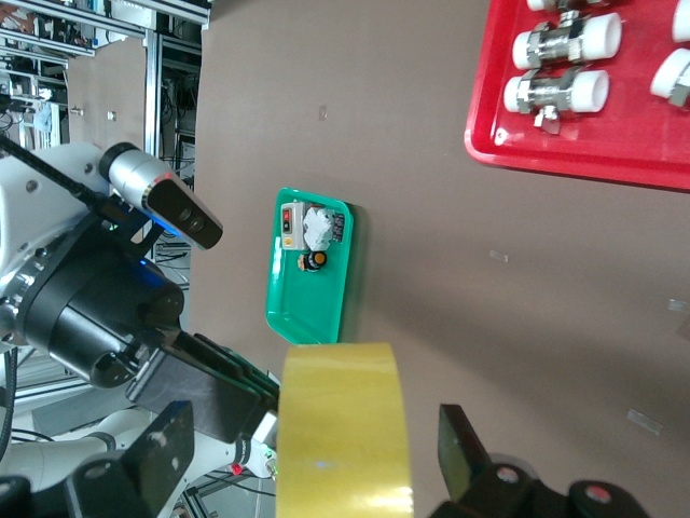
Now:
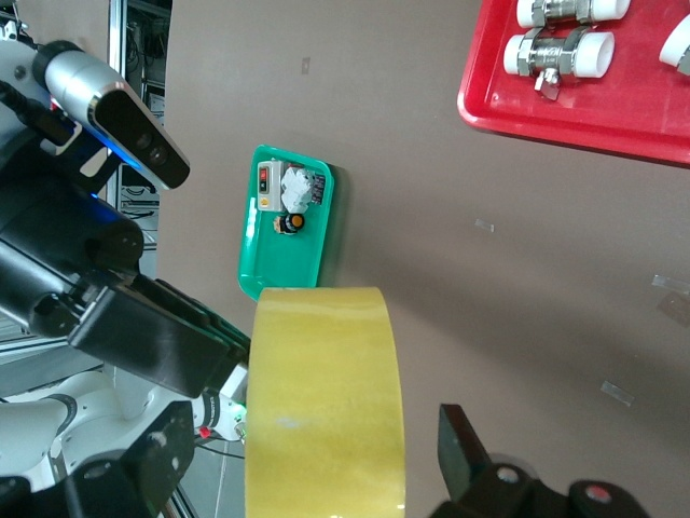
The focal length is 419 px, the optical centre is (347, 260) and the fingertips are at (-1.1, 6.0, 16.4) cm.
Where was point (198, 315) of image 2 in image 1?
[233, 367]
